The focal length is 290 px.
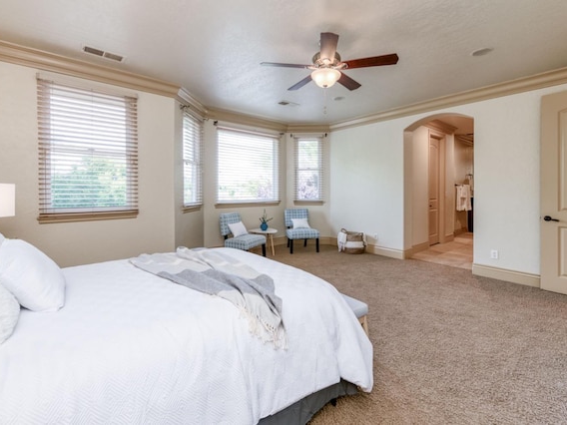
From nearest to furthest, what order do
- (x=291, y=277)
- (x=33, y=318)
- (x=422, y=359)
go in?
(x=33, y=318)
(x=291, y=277)
(x=422, y=359)

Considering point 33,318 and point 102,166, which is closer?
point 33,318

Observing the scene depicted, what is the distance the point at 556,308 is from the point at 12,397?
4.29 metres

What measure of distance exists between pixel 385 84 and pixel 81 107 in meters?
3.75

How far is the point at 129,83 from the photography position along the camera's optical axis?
3.49m

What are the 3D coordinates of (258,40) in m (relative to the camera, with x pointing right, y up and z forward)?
(-0.25, 1.63, 2.75)

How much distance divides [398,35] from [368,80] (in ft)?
3.46

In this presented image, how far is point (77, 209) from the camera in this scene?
3237 millimetres

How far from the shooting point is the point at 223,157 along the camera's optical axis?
540 cm

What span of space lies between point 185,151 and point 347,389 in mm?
3840

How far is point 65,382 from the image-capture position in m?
0.91

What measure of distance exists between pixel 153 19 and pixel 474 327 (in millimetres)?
3867

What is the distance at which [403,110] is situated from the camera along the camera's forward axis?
501 centimetres

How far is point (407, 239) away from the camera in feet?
17.4

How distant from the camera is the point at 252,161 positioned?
19.2ft

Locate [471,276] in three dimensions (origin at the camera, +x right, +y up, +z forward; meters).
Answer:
(2.65, -0.91, 4.23)

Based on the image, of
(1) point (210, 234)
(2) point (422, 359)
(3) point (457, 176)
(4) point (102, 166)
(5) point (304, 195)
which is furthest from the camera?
(3) point (457, 176)

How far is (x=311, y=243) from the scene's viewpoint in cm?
649

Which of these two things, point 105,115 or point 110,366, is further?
point 105,115

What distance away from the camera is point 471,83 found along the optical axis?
3.95 m

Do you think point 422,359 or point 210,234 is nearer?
point 422,359

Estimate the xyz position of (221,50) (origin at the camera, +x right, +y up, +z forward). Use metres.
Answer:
(-0.64, 1.64, 2.93)

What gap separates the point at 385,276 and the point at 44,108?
4.61 meters
